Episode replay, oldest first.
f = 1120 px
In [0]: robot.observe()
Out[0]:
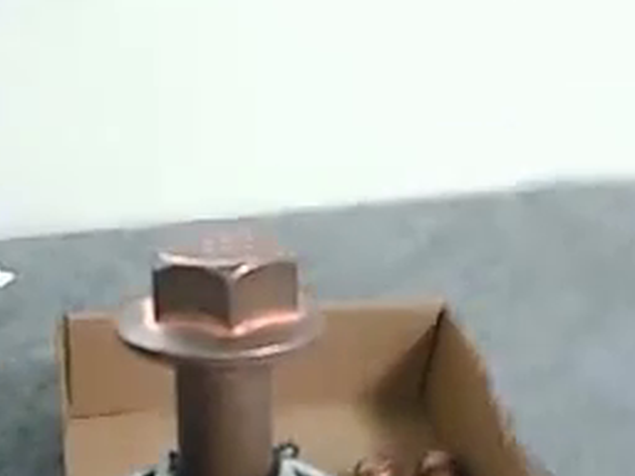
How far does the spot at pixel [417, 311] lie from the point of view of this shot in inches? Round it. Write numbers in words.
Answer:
Seventeen inches.
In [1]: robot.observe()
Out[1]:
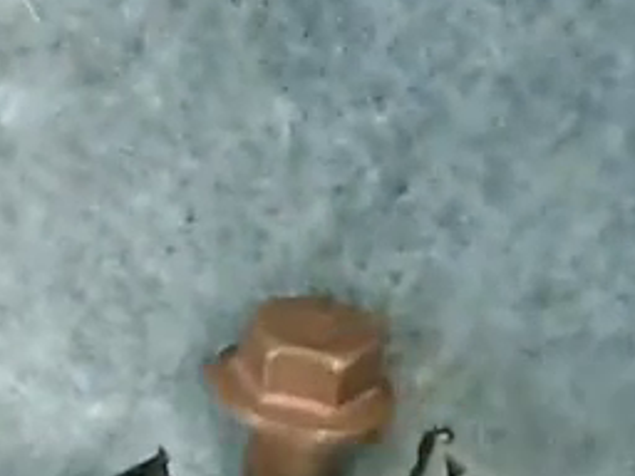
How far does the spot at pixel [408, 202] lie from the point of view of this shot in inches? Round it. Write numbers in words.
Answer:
Five inches.
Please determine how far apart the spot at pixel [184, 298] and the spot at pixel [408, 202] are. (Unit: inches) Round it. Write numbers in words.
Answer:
One inch.
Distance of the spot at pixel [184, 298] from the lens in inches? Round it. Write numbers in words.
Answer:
Five inches.
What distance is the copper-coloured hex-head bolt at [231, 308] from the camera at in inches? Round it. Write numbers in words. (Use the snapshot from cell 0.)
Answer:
Four inches.
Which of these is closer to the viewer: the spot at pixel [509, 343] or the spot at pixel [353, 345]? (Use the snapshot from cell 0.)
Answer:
The spot at pixel [353, 345].
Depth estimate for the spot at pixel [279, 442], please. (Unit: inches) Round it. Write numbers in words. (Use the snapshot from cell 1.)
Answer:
Five inches.
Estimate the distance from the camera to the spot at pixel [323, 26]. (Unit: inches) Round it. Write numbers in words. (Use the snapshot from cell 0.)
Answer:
Twenty-one inches.
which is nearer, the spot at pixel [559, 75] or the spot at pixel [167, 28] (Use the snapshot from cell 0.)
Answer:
The spot at pixel [167, 28].
